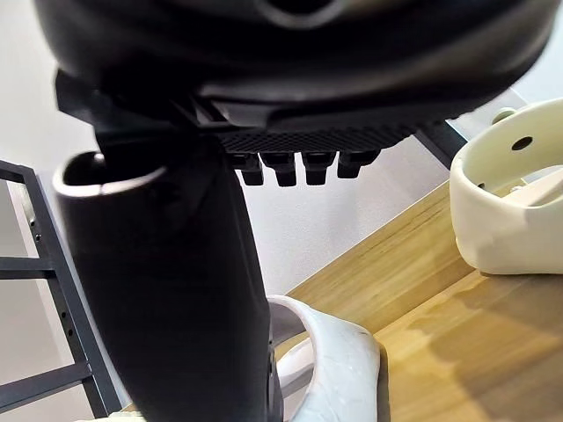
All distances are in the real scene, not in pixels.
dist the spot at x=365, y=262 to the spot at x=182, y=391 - 174 mm.
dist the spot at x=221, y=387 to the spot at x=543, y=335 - 105 mm.
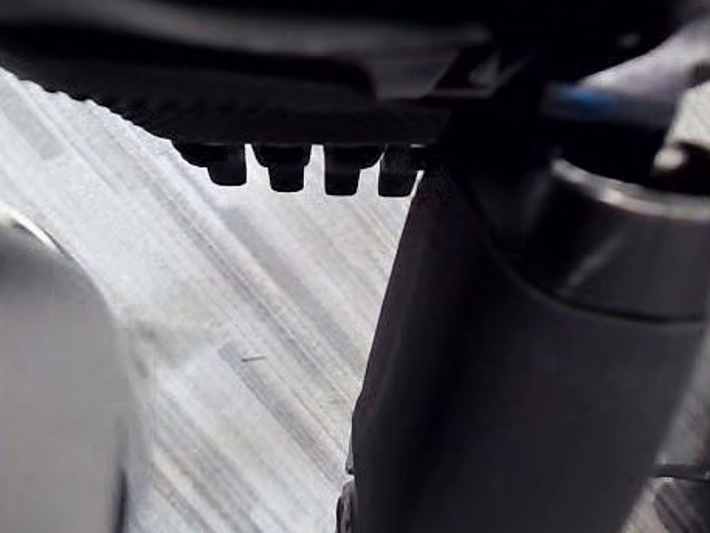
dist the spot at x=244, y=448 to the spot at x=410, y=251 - 587 mm.
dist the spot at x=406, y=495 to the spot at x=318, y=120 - 49 mm.
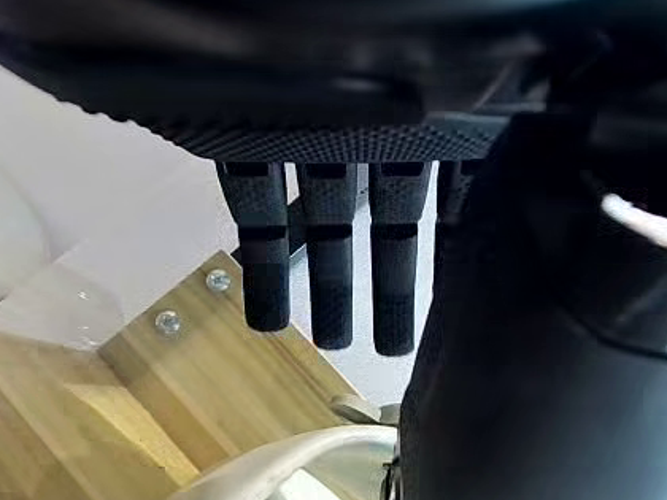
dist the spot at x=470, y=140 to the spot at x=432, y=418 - 37 mm.
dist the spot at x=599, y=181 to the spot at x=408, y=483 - 45 mm.
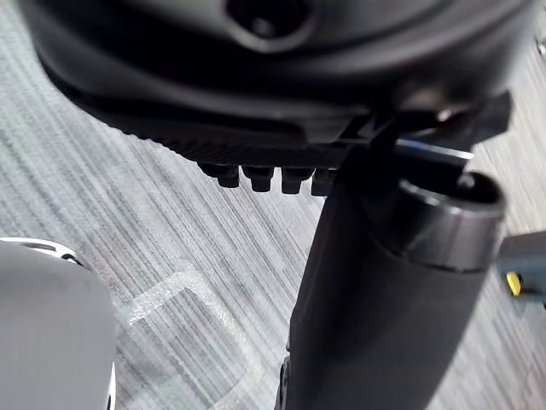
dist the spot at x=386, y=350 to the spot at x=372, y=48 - 50 mm.
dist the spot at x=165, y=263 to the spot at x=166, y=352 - 177 mm.
